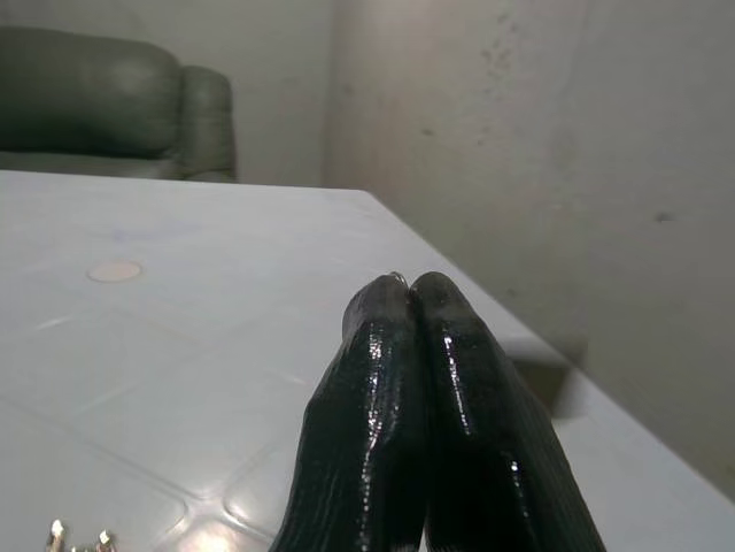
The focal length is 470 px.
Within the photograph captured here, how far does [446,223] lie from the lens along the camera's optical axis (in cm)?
87.7

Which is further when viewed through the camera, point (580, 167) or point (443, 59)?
point (443, 59)

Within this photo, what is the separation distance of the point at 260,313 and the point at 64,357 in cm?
14.3

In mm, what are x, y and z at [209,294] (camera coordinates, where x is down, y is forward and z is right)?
(22, 422, -141)

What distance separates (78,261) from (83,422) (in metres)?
0.247

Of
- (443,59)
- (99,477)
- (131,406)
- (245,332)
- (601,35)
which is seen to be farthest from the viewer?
(443,59)

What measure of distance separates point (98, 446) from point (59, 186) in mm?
755

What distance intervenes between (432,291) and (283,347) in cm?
28.3

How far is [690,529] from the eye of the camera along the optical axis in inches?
9.59

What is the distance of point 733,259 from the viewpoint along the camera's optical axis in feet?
1.270

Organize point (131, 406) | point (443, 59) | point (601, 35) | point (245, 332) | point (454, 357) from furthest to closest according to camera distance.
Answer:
point (443, 59) → point (601, 35) → point (245, 332) → point (131, 406) → point (454, 357)

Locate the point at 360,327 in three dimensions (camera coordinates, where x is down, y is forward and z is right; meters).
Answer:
(0.009, 0.075, -0.001)

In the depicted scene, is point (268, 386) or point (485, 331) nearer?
point (485, 331)

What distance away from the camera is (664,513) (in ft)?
0.820

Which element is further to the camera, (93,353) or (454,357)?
(93,353)

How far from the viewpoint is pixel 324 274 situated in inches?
19.16

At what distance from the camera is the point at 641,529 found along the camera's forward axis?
0.239 meters

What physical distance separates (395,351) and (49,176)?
1.023m

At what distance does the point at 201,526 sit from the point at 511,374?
203 millimetres

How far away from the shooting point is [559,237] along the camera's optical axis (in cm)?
57.8

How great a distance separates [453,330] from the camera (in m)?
0.073

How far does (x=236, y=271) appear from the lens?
1.552 feet

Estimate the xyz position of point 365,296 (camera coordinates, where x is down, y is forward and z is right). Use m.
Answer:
(0.005, 0.092, 0.000)
